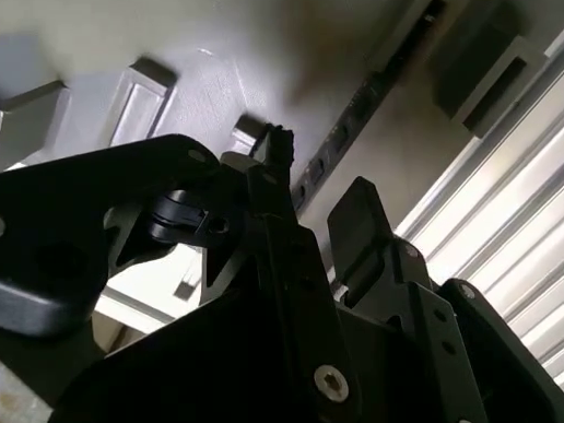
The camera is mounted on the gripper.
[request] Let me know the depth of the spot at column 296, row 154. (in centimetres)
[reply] 18.8 centimetres
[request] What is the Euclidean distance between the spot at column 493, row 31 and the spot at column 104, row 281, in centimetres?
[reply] 15.9 centimetres
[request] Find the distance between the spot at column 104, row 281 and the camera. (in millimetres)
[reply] 70 millimetres
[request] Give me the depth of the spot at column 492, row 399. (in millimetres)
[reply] 89 millimetres
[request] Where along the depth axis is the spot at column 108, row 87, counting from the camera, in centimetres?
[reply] 18.0 centimetres
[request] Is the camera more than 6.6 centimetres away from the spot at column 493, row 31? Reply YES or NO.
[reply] YES
